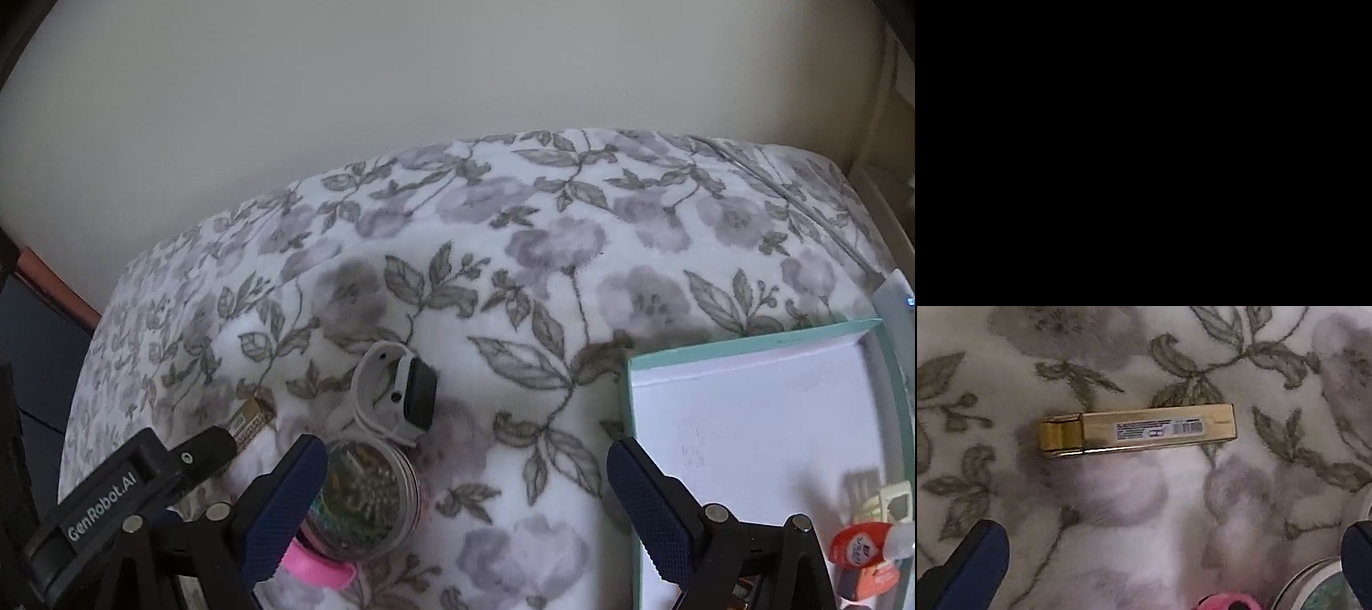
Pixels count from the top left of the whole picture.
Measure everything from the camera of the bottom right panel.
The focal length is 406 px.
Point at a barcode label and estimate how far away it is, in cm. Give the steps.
Pixel: (1138, 430)
Edges: (1115, 433), (1203, 425)
Apparent size = sqrt((1203 - 1115)^2 + (433 - 425)^2) = 88 px
True size: about 3.6 cm
Distance from the camera = focal length * true size / apparent size = 406 * 3.6 / 88 = 16.6 cm
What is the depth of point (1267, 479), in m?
0.189
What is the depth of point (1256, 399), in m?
0.202
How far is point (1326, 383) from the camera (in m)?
0.218
